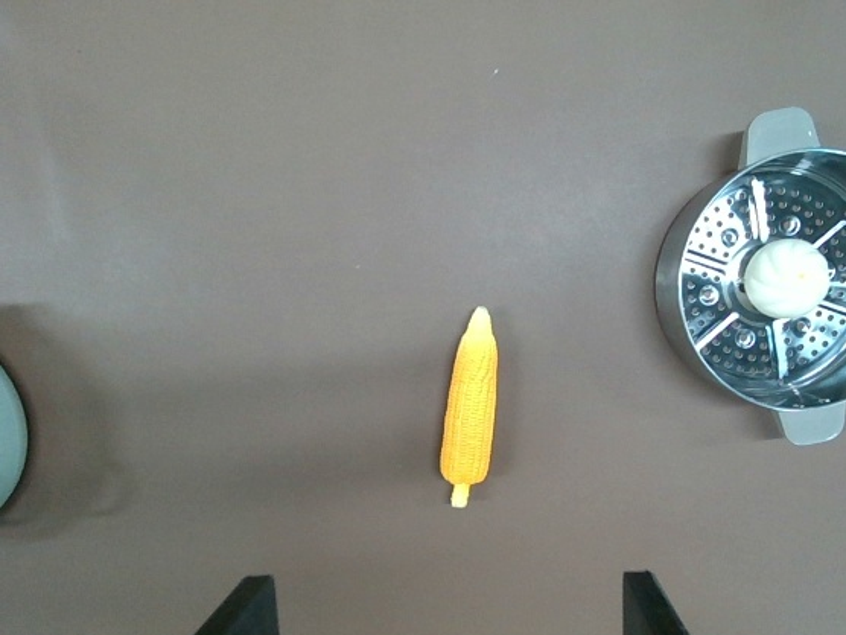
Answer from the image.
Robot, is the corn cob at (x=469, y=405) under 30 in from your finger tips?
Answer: yes
